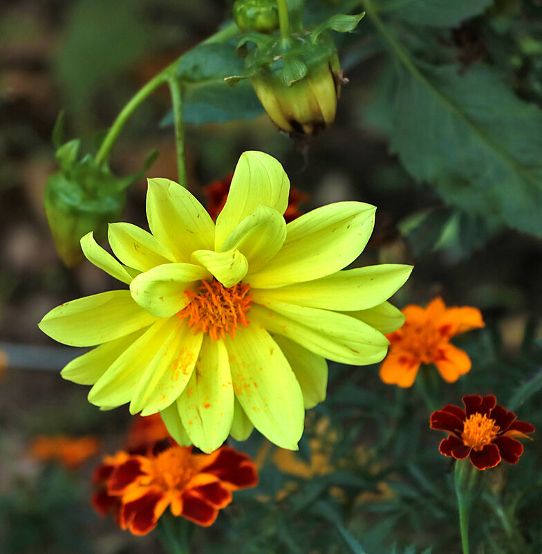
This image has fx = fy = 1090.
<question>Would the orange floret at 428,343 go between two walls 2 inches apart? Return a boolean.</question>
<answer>True</answer>
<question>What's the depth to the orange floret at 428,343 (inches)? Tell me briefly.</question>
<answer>12.2 inches.</answer>
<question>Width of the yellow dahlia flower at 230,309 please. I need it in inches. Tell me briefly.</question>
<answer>Around 3.7 inches across.</answer>
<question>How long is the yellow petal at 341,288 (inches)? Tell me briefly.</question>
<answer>Maybe 1.6 inches.</answer>
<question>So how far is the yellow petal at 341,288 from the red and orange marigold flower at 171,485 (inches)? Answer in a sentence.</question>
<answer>I get 3.1 inches.</answer>
